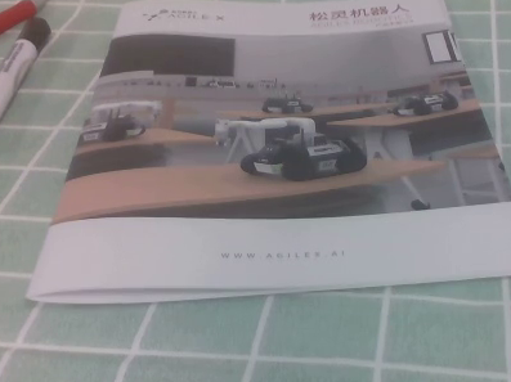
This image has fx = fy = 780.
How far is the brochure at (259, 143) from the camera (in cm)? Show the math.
Actual size ≈ 21.0 cm
Opposite edges: (73, 156), (488, 128)
Apparent size = √((488 - 73)² + (156 - 128)²) = 416 px
Distance from the camera = focal length × actual size / apparent size = 780 × 21.0 / 416 = 39.4 cm
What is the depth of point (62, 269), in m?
0.329
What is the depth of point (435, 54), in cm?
46.2
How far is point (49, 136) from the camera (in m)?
0.423
